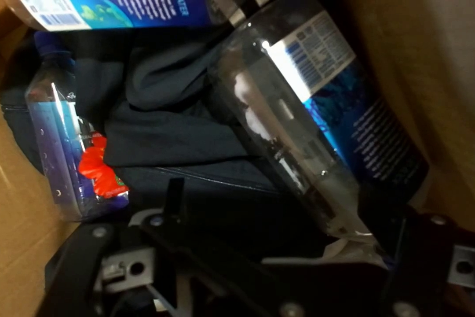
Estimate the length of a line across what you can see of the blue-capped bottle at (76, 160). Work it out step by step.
True size ≈ 14.3 cm
Opposite edges: (38, 70), (99, 215)
Size in pixels = √((99 − 38)² + (215 − 70)²) = 157 px
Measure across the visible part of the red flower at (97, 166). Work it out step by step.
True size ≈ 4.9 cm
Opposite edges: (88, 147), (111, 197)
Size in pixels = √((111 − 88)² + (197 − 147)²) = 55 px
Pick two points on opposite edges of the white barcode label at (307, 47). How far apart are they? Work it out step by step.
True size ≈ 3.0 cm
Opposite edges: (295, 30), (329, 80)
Size in pixels = √((329 − 295)² + (80 − 30)²) = 60 px
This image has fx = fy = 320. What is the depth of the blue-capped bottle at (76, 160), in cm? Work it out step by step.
Distance = focal length × true size / size in pixels = 320 × 14.3 / 157 = 29.1 cm
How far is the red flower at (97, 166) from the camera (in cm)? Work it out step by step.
Distance = focal length × true size / size in pixels = 320 × 4.9 / 55 = 28.5 cm
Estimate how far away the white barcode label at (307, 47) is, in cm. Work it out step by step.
Distance = focal length × true size / size in pixels = 320 × 3.0 / 60 = 16.0 cm
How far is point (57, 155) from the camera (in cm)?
28.8
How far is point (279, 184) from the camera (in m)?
0.225
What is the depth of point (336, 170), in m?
0.167
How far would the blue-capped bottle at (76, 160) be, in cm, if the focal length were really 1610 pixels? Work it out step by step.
Distance = focal length × true size / size in pixels = 1610 × 14.3 / 157 = 146.6 cm
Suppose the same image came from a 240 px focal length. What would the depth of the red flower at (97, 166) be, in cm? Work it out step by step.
Distance = focal length × true size / size in pixels = 240 × 4.9 / 55 = 21.4 cm
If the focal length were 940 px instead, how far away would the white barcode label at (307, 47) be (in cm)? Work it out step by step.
Distance = focal length × true size / size in pixels = 940 × 3.0 / 60 = 47.0 cm
